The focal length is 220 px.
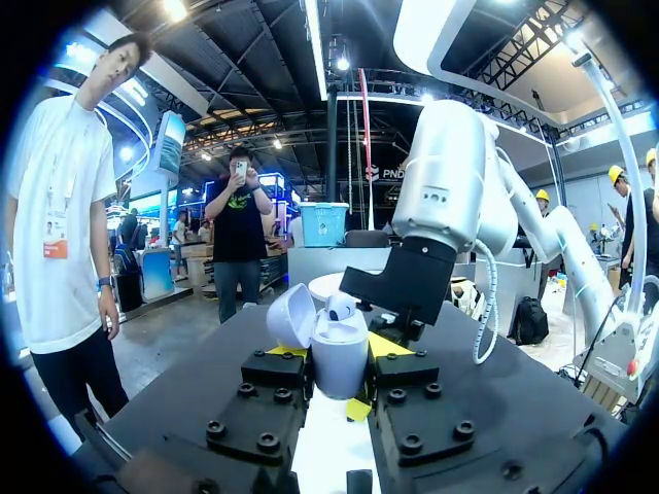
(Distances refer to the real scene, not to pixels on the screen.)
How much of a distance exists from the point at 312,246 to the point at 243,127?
18.200 feet

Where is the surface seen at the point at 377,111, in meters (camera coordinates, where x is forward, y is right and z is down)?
(4.201, 0.875, -3.240)

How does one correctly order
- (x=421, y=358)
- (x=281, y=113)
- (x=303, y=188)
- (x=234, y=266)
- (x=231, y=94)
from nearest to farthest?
(x=421, y=358)
(x=234, y=266)
(x=231, y=94)
(x=281, y=113)
(x=303, y=188)

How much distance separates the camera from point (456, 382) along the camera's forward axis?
0.830ft

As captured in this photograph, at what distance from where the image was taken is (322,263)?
1.39m

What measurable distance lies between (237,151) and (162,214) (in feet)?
7.41

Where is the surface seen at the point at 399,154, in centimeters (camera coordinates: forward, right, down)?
(545.9, 165.8, -270.4)

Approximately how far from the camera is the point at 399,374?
7.1 centimetres

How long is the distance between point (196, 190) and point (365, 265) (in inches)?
238.04

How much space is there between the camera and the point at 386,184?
16.197 ft

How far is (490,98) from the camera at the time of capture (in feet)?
8.02

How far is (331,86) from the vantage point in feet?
8.24

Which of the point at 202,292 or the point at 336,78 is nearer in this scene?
the point at 336,78

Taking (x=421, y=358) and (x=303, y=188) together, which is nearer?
(x=421, y=358)

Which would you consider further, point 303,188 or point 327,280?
point 303,188

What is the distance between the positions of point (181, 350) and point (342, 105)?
4594 millimetres

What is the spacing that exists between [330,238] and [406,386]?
140.8cm

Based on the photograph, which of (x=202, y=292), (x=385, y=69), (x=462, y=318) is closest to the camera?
(x=462, y=318)

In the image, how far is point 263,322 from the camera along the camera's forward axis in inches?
20.53

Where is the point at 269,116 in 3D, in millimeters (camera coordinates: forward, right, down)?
(4857, -1911, -3682)

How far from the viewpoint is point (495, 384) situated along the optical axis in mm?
219

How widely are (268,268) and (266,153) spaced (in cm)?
452.2

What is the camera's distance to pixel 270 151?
5874 mm
